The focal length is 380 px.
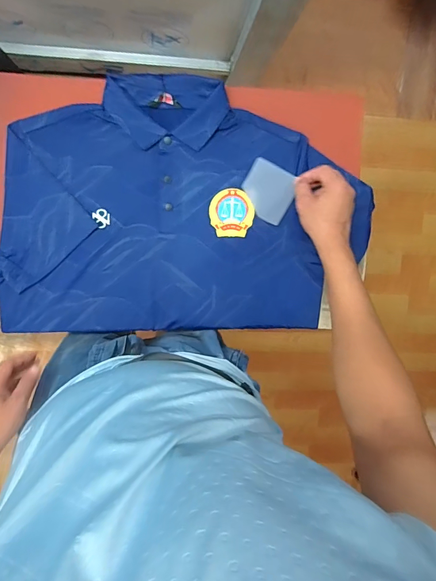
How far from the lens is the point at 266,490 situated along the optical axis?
0.258m

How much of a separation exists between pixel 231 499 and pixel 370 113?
153.6 cm

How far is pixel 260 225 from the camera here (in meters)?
0.638

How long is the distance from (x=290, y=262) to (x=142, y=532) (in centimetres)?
48.9

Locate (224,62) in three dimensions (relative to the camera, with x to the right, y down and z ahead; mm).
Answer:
(20, -693, 1152)

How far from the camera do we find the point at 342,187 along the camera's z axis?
54.4 cm

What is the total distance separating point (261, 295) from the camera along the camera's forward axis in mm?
662

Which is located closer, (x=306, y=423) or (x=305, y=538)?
(x=305, y=538)

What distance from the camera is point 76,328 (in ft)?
2.079

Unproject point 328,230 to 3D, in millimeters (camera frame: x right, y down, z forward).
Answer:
(156, -84, 532)

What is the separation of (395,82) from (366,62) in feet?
0.421

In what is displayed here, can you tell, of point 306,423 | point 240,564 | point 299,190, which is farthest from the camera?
point 306,423

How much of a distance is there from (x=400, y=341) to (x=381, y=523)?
144.3cm

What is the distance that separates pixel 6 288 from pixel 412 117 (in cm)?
157.6

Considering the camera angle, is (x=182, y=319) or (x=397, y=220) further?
(x=397, y=220)

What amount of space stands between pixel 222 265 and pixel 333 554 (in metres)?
0.476

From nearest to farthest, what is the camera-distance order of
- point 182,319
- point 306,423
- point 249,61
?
1. point 182,319
2. point 249,61
3. point 306,423

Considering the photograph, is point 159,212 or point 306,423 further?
point 306,423

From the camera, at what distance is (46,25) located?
1013 millimetres

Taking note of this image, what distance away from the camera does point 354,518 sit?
240mm

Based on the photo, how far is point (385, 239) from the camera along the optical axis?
150.4 cm

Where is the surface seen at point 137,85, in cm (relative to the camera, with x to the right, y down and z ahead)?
(-12.4, -31.6, 58.6)

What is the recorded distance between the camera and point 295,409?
1.503 m
